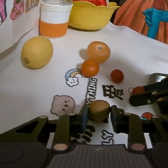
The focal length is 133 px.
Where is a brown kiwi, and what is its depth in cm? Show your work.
Location: (99, 109)
Endpoints: (99, 99), (99, 122)
Apparent size = 122 − 99 = 23 px
True size ≈ 2.7 cm
Depth = focal length × true size ÷ apparent size = 133 × 2.7 ÷ 23 = 15.6 cm
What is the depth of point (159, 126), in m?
0.08
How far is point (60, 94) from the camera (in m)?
0.19
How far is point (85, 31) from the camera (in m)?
0.41
